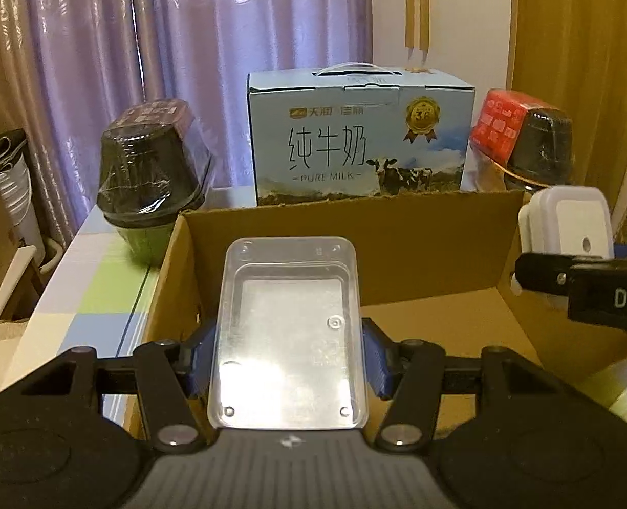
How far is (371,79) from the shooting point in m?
0.410

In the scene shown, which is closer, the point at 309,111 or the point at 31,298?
the point at 309,111

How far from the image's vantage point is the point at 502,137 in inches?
18.75

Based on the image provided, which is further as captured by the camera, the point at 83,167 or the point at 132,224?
the point at 83,167

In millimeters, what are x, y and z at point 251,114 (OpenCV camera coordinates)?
(-67, -151, 389)

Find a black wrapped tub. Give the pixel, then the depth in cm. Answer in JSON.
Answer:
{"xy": [152, 174], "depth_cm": 36.7}

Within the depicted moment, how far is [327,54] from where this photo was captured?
4.010 ft

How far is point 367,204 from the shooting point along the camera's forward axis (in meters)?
0.323

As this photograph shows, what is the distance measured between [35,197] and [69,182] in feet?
0.536

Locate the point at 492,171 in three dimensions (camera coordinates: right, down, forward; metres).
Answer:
(0.268, -0.119, 0.514)

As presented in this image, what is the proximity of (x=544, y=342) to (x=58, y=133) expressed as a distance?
158.3 cm

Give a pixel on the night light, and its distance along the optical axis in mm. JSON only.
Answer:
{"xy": [571, 225], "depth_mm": 166}

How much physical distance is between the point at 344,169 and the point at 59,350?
0.387 meters

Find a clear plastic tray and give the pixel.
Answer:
(288, 332)

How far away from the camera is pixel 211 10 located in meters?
1.092

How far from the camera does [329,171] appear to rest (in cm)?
44.3

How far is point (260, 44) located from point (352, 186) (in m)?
1.000

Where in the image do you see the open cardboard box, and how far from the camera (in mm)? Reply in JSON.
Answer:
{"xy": [431, 235], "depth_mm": 351}

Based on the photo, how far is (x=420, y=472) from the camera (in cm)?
5.3

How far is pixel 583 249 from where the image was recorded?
0.543 ft

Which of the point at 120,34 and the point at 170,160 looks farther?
the point at 120,34
